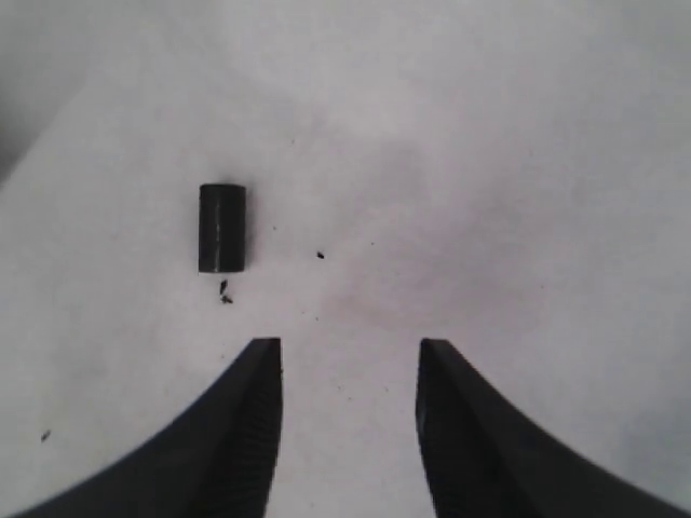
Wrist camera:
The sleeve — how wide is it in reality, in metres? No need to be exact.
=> 0.02 m.
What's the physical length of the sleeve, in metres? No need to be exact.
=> 0.04 m.
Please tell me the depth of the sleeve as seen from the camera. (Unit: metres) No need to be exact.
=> 0.23 m.
